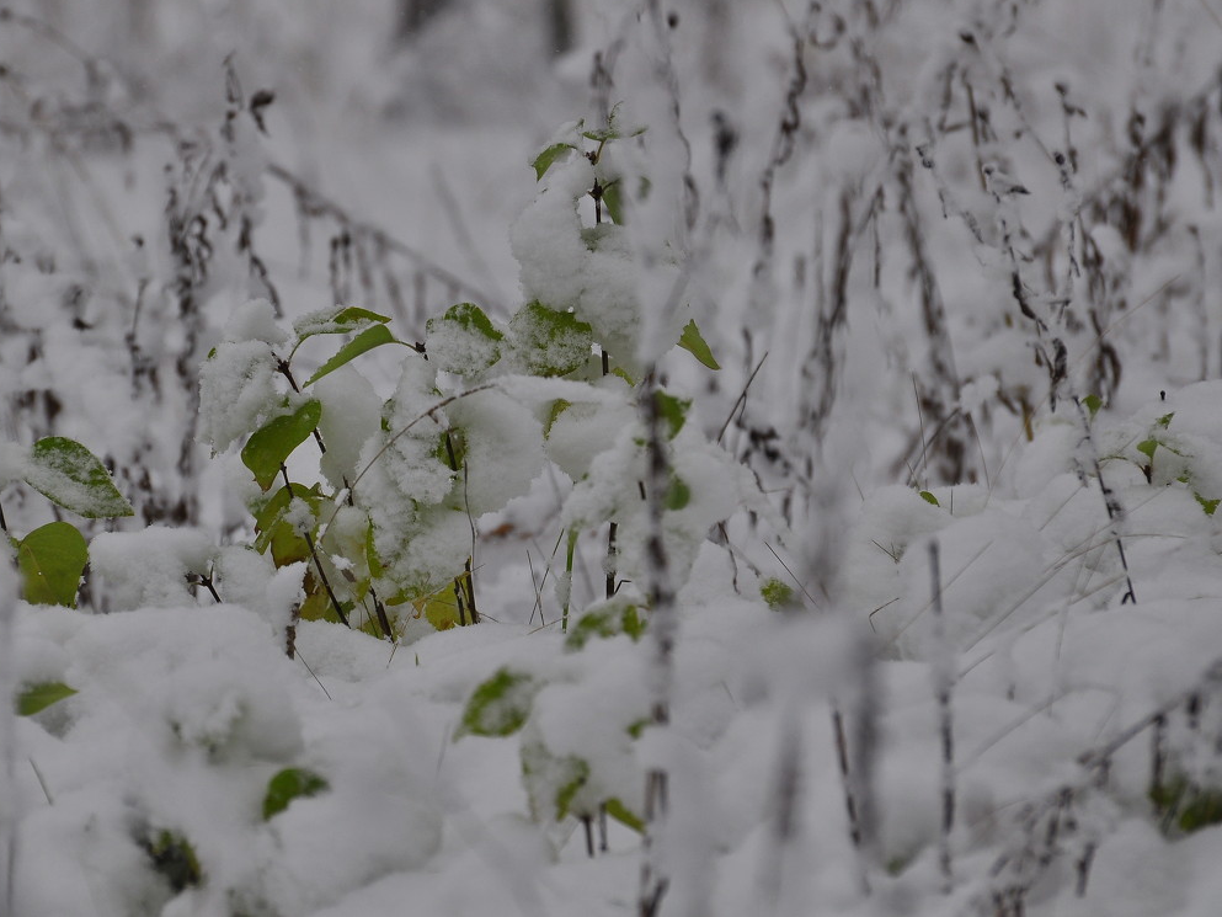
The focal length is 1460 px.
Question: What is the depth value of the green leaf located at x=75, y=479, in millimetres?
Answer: around 847 millimetres

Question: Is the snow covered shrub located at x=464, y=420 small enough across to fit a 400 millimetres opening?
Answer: yes

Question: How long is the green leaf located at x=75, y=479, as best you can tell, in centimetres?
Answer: around 7 centimetres

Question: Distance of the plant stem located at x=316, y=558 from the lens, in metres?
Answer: around 0.91 metres

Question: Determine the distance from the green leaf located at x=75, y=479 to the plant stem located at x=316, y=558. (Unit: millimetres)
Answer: around 157 millimetres

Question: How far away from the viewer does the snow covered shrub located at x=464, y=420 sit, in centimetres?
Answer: around 84 centimetres

